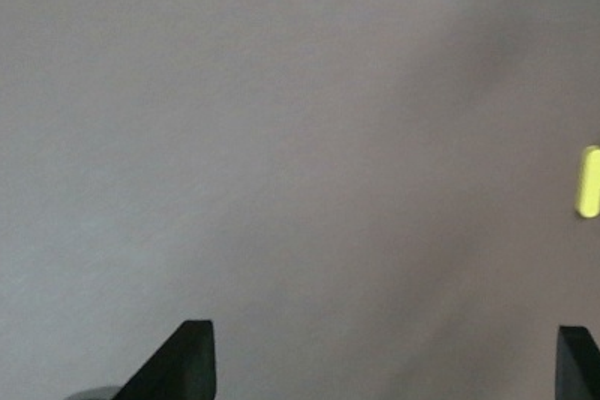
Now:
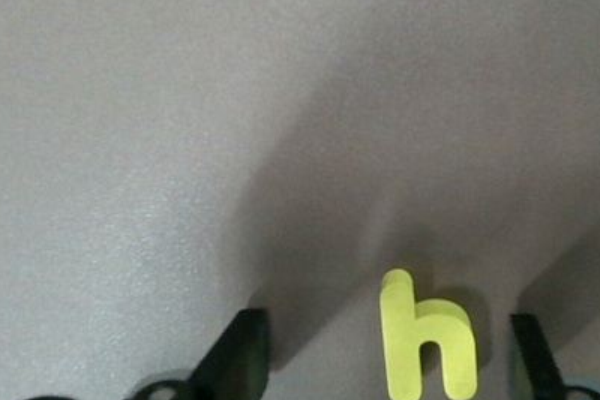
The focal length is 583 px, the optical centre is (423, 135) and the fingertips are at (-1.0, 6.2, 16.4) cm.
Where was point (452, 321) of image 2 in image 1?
out of view
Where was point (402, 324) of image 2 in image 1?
[595, 173]
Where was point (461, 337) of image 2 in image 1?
out of view
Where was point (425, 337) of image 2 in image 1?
out of view
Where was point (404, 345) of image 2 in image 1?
[593, 183]
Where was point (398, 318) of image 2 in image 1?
[595, 168]
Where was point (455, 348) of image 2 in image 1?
out of view
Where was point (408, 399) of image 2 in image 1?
[592, 213]
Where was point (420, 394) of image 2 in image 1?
[598, 212]
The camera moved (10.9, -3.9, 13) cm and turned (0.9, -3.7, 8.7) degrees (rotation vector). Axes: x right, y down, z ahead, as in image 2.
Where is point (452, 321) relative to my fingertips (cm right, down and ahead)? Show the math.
Same point in image 1: out of view, so can't triangulate
Depth ≈ 14.6 cm
Right of the camera = (x − centre x) × depth / focal length = (452 − 423) × 14.6 / 583 = 0.7 cm
Down from the camera = (y − centre y) × depth / focal length = (321 − 135) × 14.6 / 583 = 4.7 cm
Offset = (right, down, depth) − fingertips = (0.7, 4.7, 14.6) − (-1.0, 6.2, 16.4) = (1.7, -1.5, -1.8) cm
Between the fingers? maybe
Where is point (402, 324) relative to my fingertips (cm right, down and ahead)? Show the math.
Same point in image 1: (595, 173)
Lens distortion: small
With the camera's turn undone = (595, 173) rotated by (-0.9, 3.7, -8.7) degrees = (641, 153)
Disparity in x = 641 − 402 = 239 px
Pixels from centre = 641 − 423 = 218 px
Depth = (focal length × move right − pixels from centre × move ahead) / disparity = (583 × 10.9 − 218 × 13) / 239 = (6354.7 − 2834) / 239 = 3520.7 / 239 = 14.7 cm
Right of the camera = (x − centre x) × depth / focal length = (402 − 423) × 14.7 / 583 = -0.5 cm
Down from the camera = (y − centre y) × depth / focal length = (324 − 135) × 14.7 / 583 = 4.8 cm
Offset = (right, down, depth) − fingertips = (-0.5, 4.8, 14.7) − (-1.0, 6.2, 16.4) = (0.5, -1.4, -1.7) cm
Between the fingers? maybe
